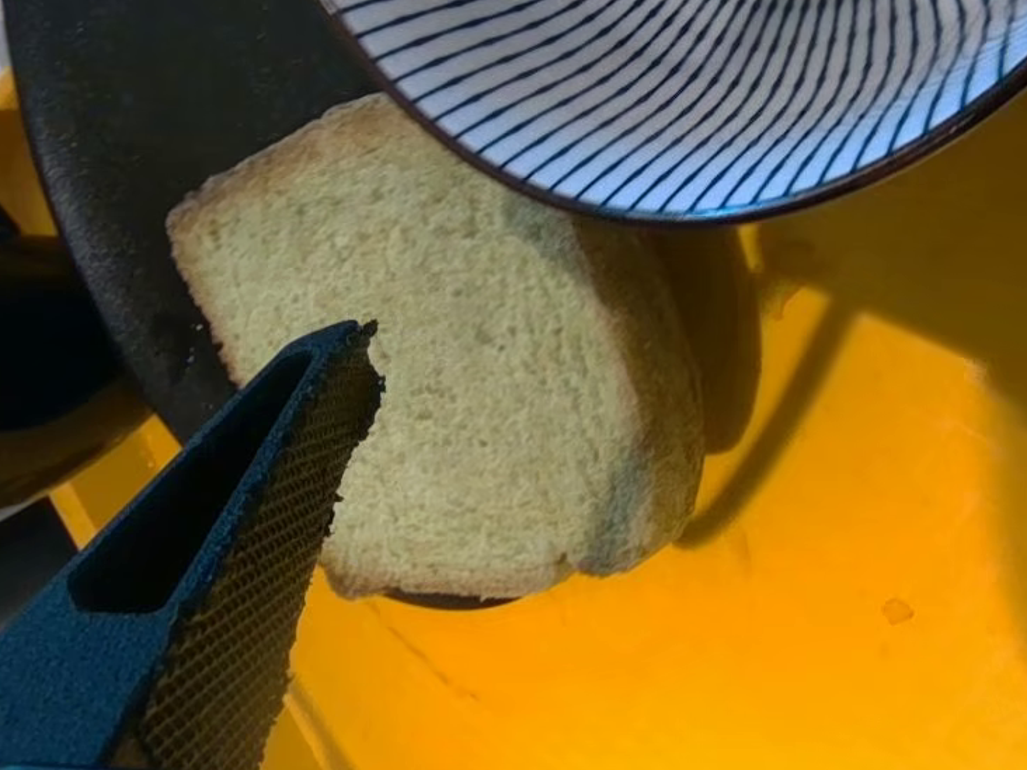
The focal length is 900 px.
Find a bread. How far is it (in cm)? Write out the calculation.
Location: (459, 370)
Endpoints: (342, 105), (571, 575)
Size in the image = √((571 - 342)² + (575 - 105)²) = 523 px
Actual size ≈ 9.8 cm
Depth = focal length × actual size / size in the image = 900 × 9.8 / 523 = 16.9 cm
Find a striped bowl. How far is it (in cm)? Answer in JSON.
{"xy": [710, 48], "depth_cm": 12.5}
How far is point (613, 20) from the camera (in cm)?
12.7
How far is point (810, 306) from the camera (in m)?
0.156
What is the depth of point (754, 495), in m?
0.179
